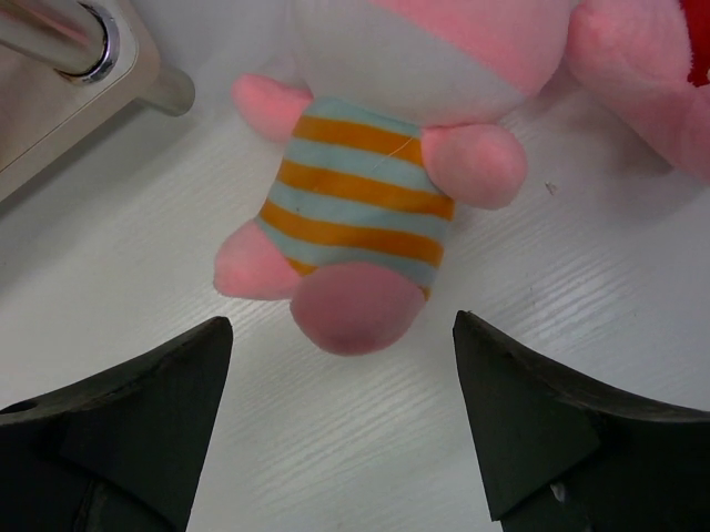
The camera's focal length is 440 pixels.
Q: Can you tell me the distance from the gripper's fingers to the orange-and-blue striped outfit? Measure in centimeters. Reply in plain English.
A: Straight-line range from the fingertips to the orange-and-blue striped outfit: 4.6 cm.
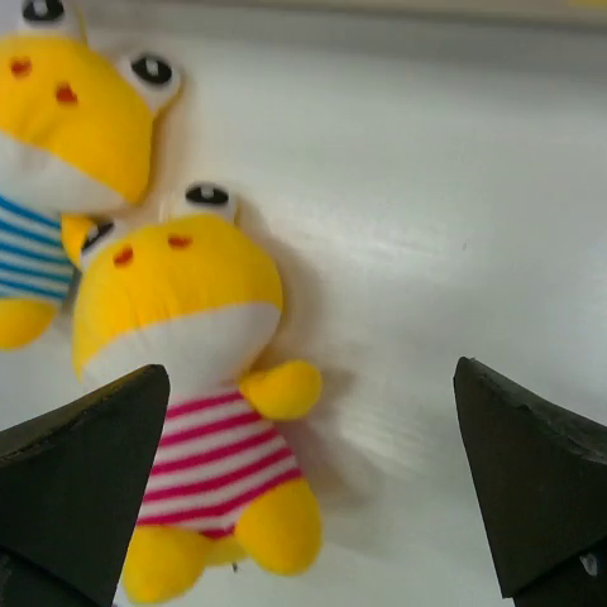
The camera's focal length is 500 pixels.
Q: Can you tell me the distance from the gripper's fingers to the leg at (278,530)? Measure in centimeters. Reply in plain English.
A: Straight-line range from the fingertips to the leg at (278,530): 11.8 cm.
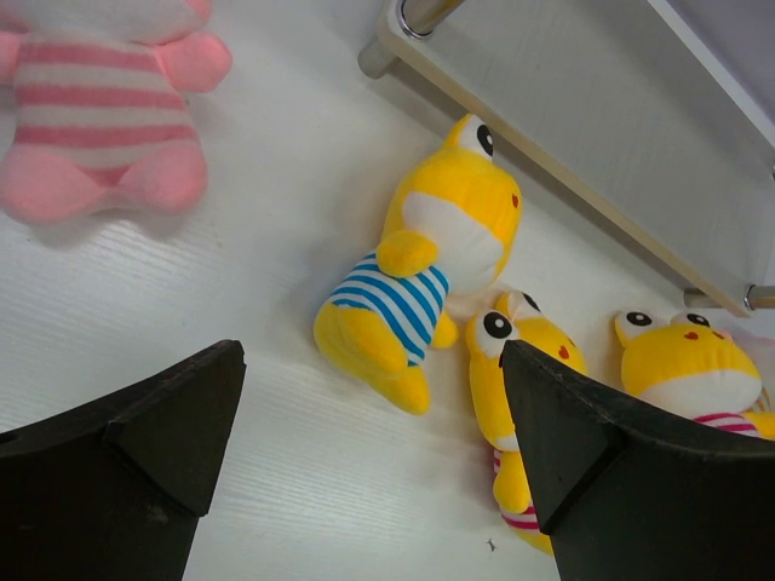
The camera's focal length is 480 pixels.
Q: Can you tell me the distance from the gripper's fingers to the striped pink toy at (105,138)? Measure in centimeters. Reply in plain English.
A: Straight-line range from the fingertips to the striped pink toy at (105,138): 17.3 cm.
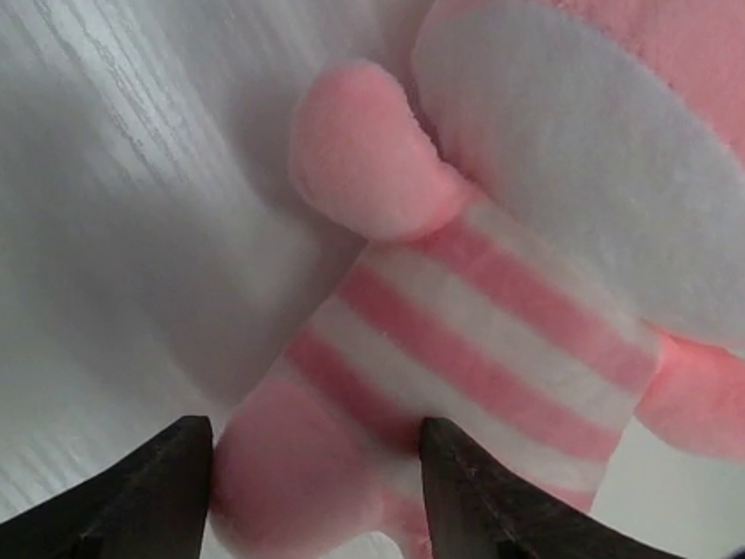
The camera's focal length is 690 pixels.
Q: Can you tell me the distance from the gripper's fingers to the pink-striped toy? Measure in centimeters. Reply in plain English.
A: Straight-line range from the fingertips to the pink-striped toy: 8.2 cm.
